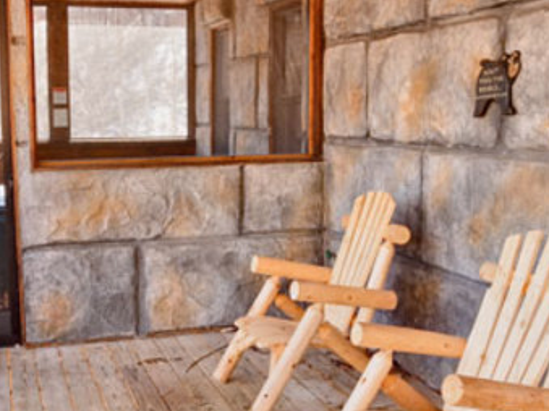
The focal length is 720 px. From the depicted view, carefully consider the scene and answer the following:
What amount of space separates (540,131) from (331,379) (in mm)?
1474

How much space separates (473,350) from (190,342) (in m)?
1.81

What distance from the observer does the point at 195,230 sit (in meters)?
3.81

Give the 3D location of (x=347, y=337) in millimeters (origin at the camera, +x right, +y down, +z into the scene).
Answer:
(293, 540, 3006)

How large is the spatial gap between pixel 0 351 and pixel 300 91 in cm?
228

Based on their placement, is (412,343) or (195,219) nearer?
(412,343)

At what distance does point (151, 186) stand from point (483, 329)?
195 centimetres

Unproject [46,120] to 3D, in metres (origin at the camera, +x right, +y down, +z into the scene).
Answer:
(-1.94, -0.72, 5.99)

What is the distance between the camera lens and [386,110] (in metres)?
3.39

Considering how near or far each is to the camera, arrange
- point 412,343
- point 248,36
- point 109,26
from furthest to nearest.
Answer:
point 109,26
point 248,36
point 412,343

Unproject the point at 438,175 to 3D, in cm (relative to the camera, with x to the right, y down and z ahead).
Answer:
(67, -13, 303)

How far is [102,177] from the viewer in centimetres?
361

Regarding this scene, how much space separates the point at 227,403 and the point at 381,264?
852 millimetres

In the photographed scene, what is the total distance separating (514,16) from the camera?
8.44 ft

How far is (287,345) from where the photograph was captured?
8.91 feet

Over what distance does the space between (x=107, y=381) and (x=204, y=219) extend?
3.34 ft

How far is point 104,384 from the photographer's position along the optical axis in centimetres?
315

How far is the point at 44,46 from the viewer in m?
5.94

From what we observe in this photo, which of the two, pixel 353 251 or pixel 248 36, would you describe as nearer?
pixel 353 251

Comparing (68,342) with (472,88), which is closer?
(472,88)

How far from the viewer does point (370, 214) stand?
3158mm

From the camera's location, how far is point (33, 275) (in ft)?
11.6

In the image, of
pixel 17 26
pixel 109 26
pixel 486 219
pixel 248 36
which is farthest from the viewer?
pixel 109 26
